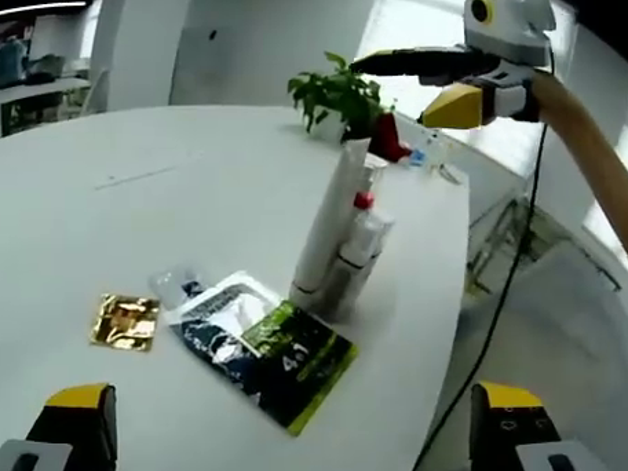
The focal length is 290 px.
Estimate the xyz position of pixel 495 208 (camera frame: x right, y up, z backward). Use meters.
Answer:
(1.541, 0.252, -2.132)

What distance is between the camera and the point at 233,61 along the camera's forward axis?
269.8 cm

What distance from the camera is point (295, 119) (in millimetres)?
1361

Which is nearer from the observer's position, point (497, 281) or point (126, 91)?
point (497, 281)

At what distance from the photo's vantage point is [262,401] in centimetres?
20.6

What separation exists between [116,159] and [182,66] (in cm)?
333.8

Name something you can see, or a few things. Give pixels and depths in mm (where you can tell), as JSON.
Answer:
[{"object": "red collar", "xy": [364, 201], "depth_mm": 286}, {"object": "small gold packet", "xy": [124, 321], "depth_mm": 224}, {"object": "white table", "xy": [26, 243]}, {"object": "tall white tube", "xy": [329, 222], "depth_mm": 255}, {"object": "potted plant", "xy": [340, 95], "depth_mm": 953}]

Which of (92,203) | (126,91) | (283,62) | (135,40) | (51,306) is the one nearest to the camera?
(51,306)

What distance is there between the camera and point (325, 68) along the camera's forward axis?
7.887ft

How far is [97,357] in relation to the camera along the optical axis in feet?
0.598

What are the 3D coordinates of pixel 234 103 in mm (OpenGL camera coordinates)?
(-843, 1461, -2900)

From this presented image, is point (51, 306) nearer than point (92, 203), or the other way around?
point (51, 306)

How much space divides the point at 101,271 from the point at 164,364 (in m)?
0.142

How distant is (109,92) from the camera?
194.6 centimetres

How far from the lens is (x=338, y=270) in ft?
0.910

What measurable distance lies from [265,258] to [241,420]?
21.7 cm

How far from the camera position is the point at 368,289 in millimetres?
382

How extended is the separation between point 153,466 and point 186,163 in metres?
0.556
